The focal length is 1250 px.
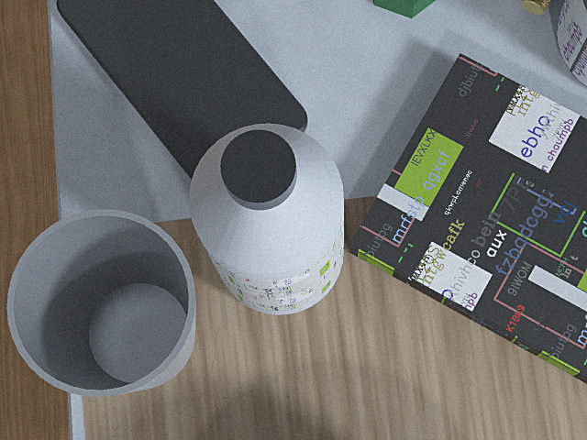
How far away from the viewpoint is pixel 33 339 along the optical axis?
0.56 meters

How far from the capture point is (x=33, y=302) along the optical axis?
572 millimetres

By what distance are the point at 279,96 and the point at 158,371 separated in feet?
0.63

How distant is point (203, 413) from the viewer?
0.64 meters

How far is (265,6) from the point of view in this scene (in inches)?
27.19

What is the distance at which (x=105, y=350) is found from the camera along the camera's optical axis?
0.65 m

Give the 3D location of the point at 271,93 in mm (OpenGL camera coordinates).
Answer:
(-12, 68, -670)

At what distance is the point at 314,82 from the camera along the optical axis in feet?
2.23

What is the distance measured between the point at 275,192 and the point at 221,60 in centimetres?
20.5

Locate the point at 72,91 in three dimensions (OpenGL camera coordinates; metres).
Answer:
(-0.121, 0.071, -0.684)

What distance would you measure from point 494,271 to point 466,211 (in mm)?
34

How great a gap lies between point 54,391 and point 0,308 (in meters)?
0.13

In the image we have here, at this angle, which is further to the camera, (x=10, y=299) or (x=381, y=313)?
(x=381, y=313)

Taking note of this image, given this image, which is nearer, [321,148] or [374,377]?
[321,148]

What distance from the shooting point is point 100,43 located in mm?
681

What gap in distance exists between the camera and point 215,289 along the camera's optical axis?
656 mm
